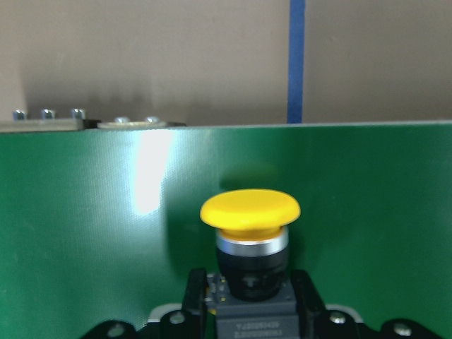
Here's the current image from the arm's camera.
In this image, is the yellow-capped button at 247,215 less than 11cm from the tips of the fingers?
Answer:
yes
